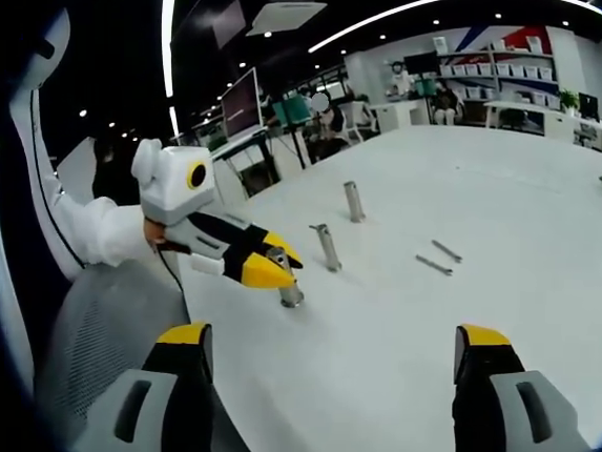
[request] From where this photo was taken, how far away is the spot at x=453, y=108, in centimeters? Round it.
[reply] 316 centimeters
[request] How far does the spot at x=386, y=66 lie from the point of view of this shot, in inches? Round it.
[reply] 162 inches
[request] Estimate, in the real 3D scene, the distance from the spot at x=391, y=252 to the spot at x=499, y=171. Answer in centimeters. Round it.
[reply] 36 centimeters
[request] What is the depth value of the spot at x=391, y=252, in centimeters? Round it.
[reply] 26 centimeters
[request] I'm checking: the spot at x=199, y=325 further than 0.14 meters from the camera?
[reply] nope
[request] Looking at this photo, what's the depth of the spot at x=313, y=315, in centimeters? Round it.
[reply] 22 centimeters
